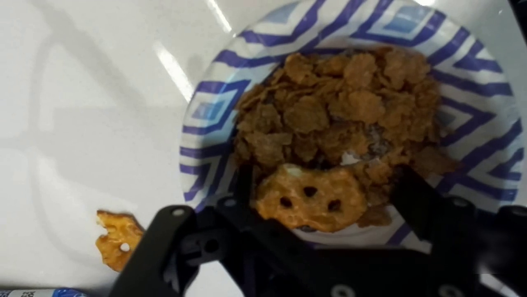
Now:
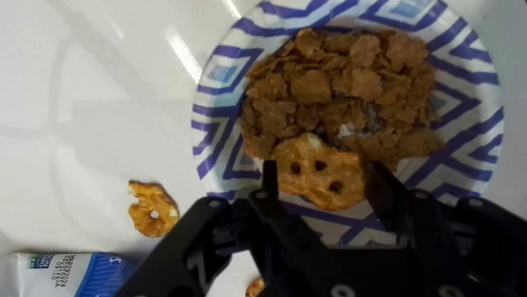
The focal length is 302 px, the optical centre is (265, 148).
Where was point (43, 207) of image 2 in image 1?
[1, 237]
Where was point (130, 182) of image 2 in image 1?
[98, 212]
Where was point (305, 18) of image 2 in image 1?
[292, 43]
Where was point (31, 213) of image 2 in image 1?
out of view
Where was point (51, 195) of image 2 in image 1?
[10, 224]
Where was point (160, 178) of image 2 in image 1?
[133, 209]
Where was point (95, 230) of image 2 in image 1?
[58, 263]
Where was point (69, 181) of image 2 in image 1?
[31, 209]
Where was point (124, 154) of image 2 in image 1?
[92, 181]
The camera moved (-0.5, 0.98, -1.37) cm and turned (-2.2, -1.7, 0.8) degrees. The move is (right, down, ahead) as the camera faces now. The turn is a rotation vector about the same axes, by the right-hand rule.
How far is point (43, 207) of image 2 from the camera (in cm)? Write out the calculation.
In image 1: (1, 237)
Lens distortion: small
Corrected for the turn = (1, 237) rotated by (2.2, 1.7, -0.8) degrees = (20, 226)
Shift in x = 20 - 43 = -23 px
Pixels from centre = 20 - 265 = -245 px
Depth = (focal length * move right - pixels from centre * move ahead) / shift = (302 * (-0.5) - (-245) * (-1.37)) / (-23) = (-151 - 335.65) / (-23) = -486.65 / (-23) = 21.2 cm
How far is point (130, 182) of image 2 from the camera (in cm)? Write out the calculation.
In image 1: (98, 212)
Lens distortion: small
Corrected for the turn = (98, 212) rotated by (2.2, 1.7, -0.8) degrees = (111, 201)
Shift in x = 111 - 130 = -19 px
Pixels from centre = 111 - 265 = -154 px
Depth = (focal length * move right - pixels from centre * move ahead) / shift = (302 * (-0.5) - (-154) * (-1.37)) / (-19) = (-151 - 210.98) / (-19) = -361.98 / (-19) = 19.1 cm
